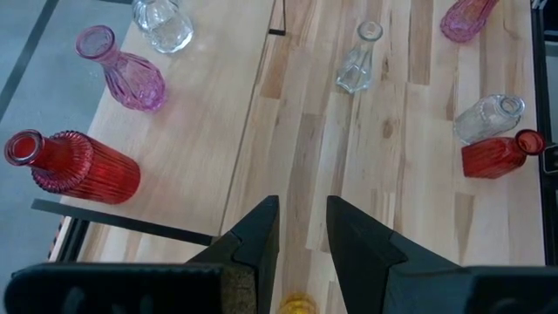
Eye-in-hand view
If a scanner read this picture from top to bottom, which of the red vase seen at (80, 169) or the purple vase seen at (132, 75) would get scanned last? the red vase
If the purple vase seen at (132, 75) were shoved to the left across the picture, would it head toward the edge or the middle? the edge
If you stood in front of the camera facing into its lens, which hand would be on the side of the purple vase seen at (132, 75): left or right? right
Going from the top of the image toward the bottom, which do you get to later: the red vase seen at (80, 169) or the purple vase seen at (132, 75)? the red vase
